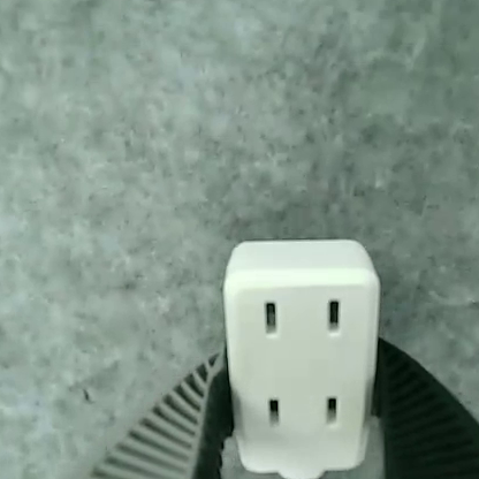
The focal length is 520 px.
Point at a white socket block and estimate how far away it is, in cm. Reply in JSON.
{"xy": [301, 297], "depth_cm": 9.2}
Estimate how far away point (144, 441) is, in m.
0.087
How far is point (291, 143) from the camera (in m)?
0.108
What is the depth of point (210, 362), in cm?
11.0
